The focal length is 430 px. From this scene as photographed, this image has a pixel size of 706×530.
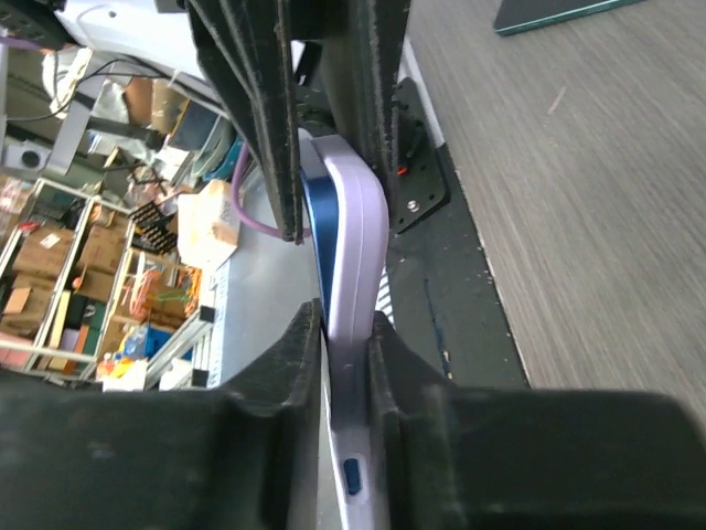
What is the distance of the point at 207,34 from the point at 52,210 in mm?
4316

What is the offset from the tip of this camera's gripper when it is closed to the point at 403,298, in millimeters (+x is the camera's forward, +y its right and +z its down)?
(246, 47, 13)

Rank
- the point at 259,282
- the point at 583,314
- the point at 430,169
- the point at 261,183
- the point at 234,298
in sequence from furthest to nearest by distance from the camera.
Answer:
the point at 261,183
the point at 234,298
the point at 259,282
the point at 430,169
the point at 583,314

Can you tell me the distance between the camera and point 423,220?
1.340 ft

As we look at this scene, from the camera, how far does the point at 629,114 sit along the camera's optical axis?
11.24 inches

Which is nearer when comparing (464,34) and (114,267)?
(464,34)

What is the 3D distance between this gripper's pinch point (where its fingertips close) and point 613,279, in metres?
0.194

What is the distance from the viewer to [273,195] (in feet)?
0.407

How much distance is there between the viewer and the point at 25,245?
333.4 centimetres

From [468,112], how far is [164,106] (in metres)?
0.574

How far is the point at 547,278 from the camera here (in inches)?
11.56

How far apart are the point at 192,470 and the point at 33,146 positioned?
79.7 cm

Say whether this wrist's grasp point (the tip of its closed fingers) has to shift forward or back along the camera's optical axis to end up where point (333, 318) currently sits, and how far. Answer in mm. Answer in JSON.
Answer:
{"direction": "back", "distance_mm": 40}

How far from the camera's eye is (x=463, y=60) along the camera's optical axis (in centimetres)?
44.4

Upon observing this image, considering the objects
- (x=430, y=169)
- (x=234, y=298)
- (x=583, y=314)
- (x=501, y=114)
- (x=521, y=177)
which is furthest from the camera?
(x=234, y=298)

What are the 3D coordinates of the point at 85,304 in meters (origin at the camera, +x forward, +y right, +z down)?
(3.364, -2.115, 0.312)

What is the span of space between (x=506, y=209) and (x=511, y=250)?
3.6 centimetres

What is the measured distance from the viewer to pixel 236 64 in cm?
11.9

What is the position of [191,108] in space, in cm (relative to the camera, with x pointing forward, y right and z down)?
(74.4, -28.3, -26.9)

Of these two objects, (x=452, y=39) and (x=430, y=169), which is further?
(x=452, y=39)

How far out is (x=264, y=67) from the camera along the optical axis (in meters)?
0.103

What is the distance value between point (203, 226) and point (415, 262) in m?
0.469

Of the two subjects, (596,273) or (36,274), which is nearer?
(596,273)

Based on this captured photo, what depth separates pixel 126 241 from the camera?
12.125 ft

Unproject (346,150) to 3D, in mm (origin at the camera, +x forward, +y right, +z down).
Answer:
(122, -2, -32)

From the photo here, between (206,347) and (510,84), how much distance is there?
607 millimetres

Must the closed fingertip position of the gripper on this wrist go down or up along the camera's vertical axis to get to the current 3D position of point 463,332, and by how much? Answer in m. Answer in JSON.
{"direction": "down", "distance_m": 0.035}
